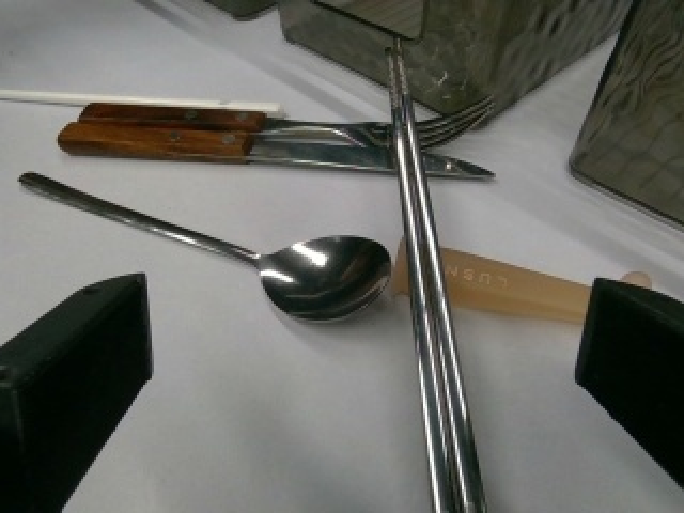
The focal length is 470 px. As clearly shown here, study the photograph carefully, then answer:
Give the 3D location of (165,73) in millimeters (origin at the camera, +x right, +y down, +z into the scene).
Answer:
(-106, -109, 271)

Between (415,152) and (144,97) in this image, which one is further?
(144,97)

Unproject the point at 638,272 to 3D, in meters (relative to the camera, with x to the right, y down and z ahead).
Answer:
(0.102, 0.006, 0.166)

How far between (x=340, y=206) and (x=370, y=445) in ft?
0.32

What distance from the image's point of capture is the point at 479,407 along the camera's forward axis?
138 millimetres

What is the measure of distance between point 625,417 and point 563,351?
69 millimetres

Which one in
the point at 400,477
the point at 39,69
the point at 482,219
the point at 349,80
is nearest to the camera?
the point at 400,477

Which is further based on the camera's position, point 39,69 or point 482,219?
point 39,69

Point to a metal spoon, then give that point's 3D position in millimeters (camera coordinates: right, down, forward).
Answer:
(291, 266), at (-17, 3, 157)

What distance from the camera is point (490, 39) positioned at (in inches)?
7.46

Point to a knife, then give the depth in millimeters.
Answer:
[249,148], 210 millimeters

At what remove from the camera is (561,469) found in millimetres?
127

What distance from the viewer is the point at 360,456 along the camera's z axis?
0.424 feet

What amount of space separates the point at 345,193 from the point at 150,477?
12.6cm

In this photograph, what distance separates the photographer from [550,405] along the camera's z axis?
138 mm

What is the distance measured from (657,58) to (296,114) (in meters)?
0.15

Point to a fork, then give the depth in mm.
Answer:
[377,133], 216 mm

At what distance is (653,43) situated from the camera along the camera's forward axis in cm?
15.2

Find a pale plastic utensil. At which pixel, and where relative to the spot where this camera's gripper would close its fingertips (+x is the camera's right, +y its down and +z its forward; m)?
(505, 289), offset (0.050, 0.004, 0.039)

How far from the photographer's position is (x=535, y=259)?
0.564 feet

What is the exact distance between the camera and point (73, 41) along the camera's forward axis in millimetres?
308
